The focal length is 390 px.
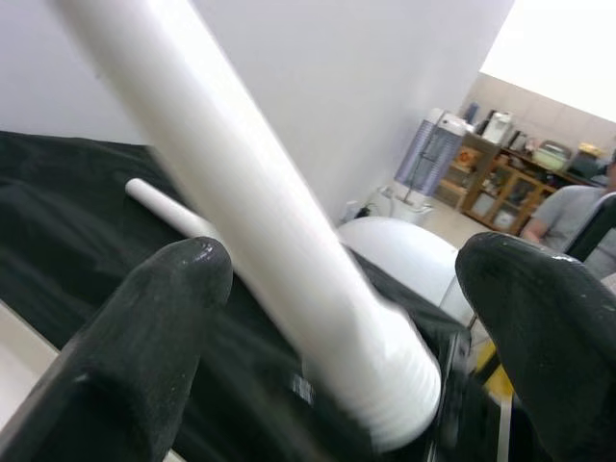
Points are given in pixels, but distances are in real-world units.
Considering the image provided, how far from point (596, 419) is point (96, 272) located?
0.372m

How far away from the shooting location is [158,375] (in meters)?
0.061

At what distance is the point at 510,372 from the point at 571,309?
0.022 metres

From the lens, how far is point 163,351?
63mm

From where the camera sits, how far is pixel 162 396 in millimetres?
63

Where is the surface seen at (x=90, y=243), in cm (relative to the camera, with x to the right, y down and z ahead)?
(-21.5, 1.3, 37.6)

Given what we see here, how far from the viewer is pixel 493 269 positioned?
86 mm

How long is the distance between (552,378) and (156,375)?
0.068 m

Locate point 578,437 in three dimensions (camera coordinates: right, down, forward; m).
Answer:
(0.044, 0.034, 0.064)

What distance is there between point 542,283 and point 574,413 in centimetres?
2.2

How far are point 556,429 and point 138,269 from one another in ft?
0.267

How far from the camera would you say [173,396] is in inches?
2.66

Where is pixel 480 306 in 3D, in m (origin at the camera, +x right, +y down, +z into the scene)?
(0.040, 0.018, 0.093)

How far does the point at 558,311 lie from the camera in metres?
0.067

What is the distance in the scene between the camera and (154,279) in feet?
0.231

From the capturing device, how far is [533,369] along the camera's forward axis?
0.074 meters

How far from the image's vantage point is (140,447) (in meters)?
0.060

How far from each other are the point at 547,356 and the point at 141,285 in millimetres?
74
